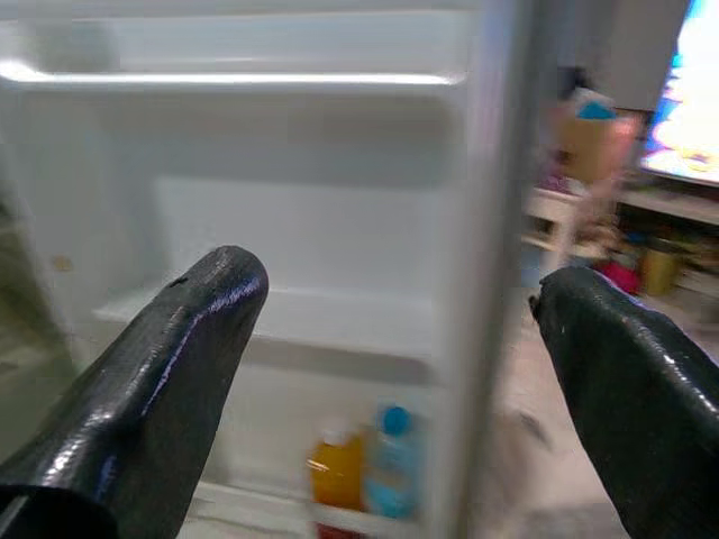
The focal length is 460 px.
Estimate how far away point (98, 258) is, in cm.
40.7
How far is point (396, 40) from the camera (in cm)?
29.1
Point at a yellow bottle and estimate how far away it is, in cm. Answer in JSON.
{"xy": [335, 463], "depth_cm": 46.0}
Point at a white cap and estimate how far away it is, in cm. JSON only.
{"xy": [338, 431], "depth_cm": 46.4}
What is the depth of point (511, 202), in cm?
28.5
